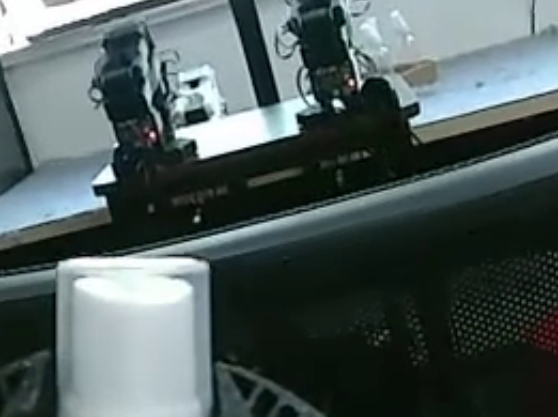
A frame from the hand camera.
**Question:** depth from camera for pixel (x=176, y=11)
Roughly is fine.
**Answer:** 196 cm

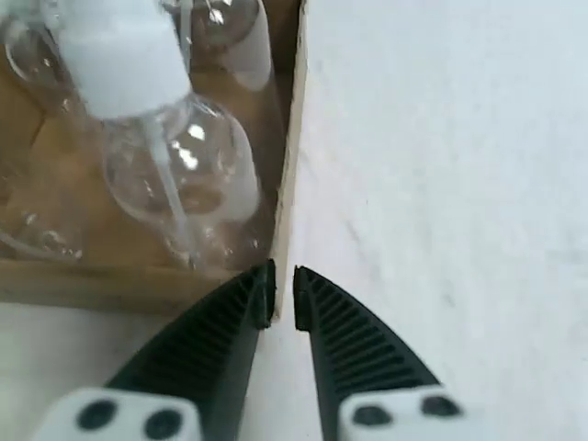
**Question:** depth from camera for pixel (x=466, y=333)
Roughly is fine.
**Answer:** 17 cm

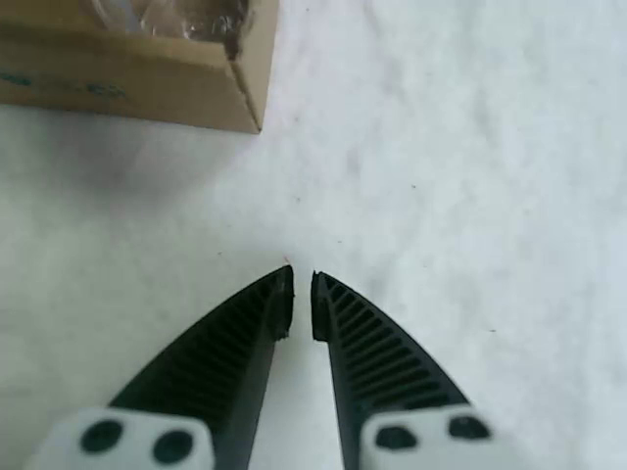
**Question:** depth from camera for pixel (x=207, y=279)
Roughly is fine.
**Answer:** 14 cm

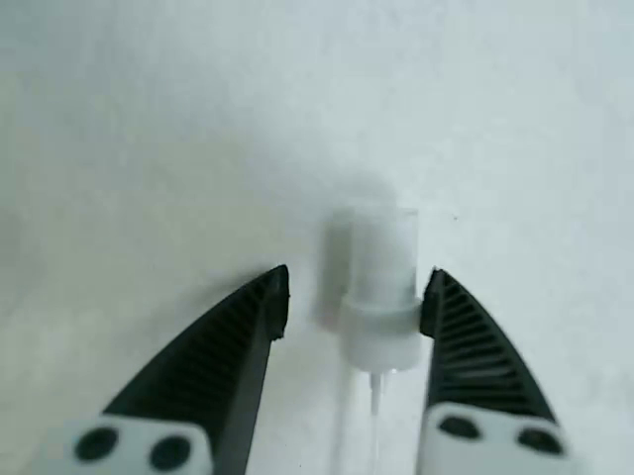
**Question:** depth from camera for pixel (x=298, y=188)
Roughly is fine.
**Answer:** 14 cm

